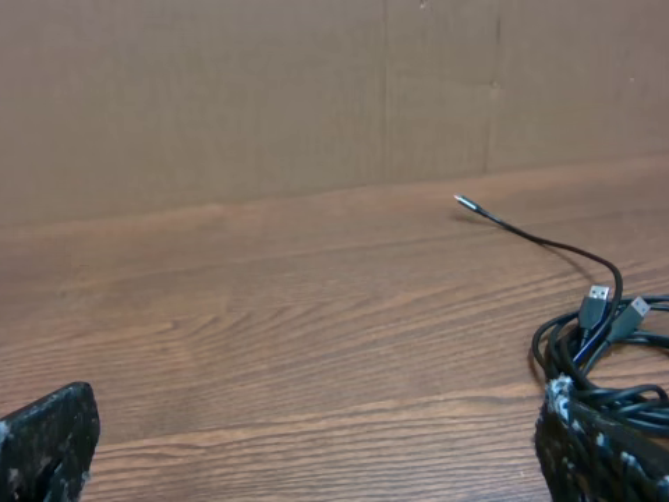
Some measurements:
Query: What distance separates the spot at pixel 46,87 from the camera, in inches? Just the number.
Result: 20.6
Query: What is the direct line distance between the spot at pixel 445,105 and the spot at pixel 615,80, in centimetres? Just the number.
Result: 23.7
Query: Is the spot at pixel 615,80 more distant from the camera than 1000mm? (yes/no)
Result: no
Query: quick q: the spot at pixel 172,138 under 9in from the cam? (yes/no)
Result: no
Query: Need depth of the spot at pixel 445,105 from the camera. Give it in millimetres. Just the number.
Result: 600
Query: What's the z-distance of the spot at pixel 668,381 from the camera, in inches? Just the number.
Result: 12.2
